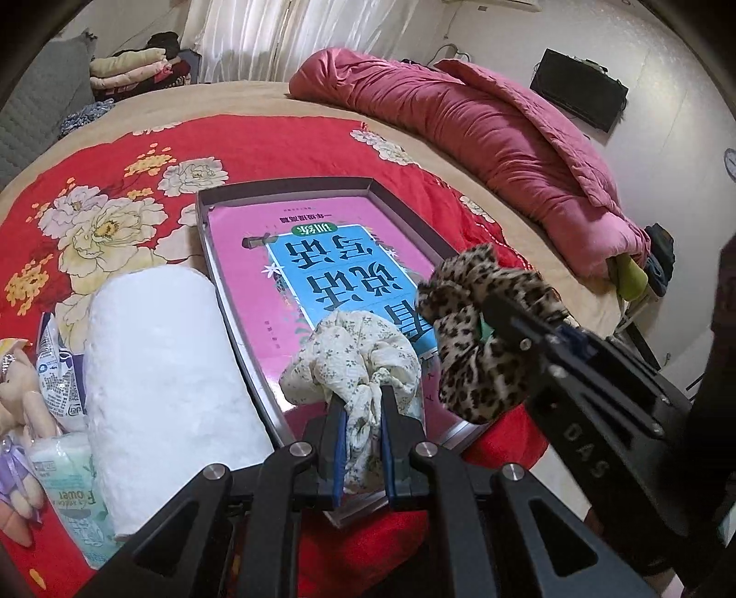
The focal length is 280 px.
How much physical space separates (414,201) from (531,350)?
0.340 m

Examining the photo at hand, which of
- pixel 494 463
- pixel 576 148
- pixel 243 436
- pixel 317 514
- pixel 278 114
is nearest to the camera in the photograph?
pixel 243 436

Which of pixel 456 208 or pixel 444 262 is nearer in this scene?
pixel 444 262

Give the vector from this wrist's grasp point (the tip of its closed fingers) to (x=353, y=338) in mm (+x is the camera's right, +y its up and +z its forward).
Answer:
(-5, 27, 6)

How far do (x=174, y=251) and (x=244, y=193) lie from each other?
10.0 cm

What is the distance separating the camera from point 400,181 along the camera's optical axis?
0.441m

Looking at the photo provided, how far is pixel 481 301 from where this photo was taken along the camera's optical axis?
148 mm

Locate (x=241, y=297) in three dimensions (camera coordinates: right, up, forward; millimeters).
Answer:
(-95, 19, 203)

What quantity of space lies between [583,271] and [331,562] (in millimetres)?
613

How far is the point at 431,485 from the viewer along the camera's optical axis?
67 millimetres

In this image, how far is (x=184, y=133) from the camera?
0.382 metres

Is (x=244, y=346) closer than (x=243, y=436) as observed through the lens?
No

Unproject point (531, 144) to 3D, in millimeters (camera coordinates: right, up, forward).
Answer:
(394, 419, 483)

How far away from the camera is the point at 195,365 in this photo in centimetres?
10.0

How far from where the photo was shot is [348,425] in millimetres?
102

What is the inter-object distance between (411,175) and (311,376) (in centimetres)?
46.3

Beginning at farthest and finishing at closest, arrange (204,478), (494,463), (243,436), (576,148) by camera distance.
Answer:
(576,148) > (494,463) > (243,436) > (204,478)

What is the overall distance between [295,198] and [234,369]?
249mm

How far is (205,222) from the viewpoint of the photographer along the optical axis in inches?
8.71

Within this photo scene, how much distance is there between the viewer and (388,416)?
0.098 m

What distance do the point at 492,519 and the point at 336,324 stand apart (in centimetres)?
11.5

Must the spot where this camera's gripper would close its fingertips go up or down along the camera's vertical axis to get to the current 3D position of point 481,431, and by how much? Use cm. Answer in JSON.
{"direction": "down", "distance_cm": 3.8}

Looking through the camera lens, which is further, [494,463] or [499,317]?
[494,463]

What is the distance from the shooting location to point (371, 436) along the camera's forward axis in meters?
0.103

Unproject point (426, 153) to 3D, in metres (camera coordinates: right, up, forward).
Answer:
(0.165, 0.456, 0.656)

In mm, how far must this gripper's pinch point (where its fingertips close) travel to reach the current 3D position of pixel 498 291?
87

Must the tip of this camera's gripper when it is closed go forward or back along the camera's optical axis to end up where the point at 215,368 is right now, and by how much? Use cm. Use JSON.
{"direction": "back", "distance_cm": 2.4}
